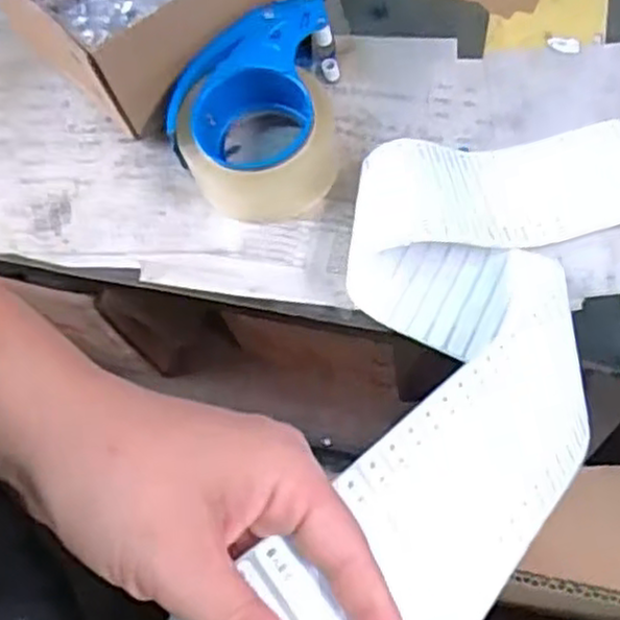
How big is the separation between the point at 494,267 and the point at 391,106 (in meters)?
0.152

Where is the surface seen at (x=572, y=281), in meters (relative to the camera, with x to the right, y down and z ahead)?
(0.171, -0.018, 0.481)

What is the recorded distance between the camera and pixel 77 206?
56.2cm

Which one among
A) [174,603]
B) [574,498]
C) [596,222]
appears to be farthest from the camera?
[574,498]

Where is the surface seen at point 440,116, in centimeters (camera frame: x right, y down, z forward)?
(9.7, -14.4, 55.4)

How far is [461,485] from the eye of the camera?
32.7cm

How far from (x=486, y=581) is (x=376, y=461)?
0.072 m

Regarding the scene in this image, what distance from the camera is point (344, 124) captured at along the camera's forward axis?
1.824 feet

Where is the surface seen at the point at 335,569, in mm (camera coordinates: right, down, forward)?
(10, 88, 266)

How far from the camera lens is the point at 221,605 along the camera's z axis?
24.8 cm

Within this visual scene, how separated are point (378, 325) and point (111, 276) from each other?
182 millimetres

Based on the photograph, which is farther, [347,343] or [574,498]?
[574,498]

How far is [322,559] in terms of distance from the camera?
267 millimetres

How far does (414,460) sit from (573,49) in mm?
393

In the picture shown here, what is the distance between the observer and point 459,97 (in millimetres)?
560

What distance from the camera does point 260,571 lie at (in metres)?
0.274

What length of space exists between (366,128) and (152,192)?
0.521ft

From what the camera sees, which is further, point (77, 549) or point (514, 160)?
point (514, 160)

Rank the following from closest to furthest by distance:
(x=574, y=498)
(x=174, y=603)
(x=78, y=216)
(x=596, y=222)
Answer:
(x=174, y=603), (x=596, y=222), (x=78, y=216), (x=574, y=498)

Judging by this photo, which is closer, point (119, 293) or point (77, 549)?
point (77, 549)

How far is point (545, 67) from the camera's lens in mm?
557

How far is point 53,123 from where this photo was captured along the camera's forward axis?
0.593m

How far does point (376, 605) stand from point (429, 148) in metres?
0.326
